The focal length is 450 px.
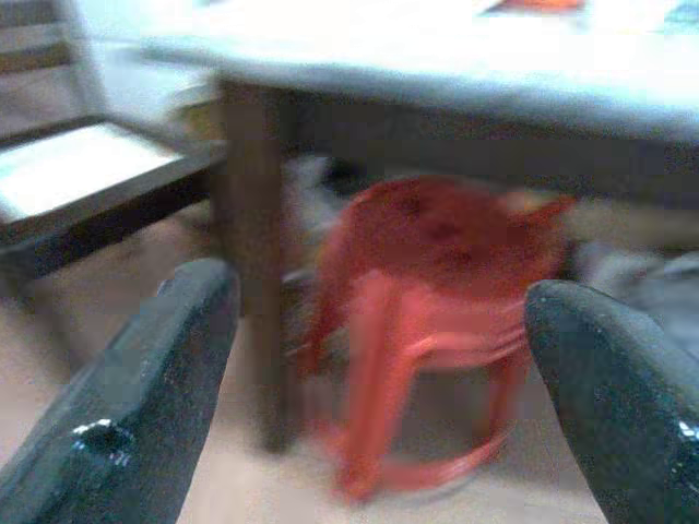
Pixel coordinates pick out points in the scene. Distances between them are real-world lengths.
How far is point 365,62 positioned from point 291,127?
0.099 meters

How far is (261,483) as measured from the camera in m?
0.784

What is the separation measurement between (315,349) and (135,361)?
769 mm

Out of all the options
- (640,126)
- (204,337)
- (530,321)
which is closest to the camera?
(204,337)

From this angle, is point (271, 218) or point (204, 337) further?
point (271, 218)

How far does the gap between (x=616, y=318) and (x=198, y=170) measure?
0.788 m

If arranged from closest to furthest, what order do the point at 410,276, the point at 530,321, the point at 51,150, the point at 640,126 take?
the point at 530,321 < the point at 640,126 < the point at 410,276 < the point at 51,150

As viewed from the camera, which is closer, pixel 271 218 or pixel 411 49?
pixel 411 49

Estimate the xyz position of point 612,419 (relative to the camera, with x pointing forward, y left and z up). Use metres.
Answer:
(0.072, -0.042, -0.025)

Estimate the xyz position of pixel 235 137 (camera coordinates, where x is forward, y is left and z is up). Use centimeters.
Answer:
(38.6, 10.2, 10.8)

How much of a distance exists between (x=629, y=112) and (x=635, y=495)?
0.953 ft

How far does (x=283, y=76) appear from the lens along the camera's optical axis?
0.319 m

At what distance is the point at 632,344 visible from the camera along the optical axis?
70 millimetres

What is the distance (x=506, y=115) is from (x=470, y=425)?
0.696 metres

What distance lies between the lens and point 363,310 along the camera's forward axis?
0.533 meters

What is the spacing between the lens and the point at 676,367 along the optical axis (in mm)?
64

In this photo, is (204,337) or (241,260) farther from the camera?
(241,260)

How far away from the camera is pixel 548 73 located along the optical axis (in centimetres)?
29.1

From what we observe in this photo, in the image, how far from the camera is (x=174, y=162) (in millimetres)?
793

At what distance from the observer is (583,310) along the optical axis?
0.081 m

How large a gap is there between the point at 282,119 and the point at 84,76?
782 mm

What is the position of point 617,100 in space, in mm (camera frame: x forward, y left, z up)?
(286, -169, 103)

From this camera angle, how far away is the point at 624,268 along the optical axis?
0.899 meters
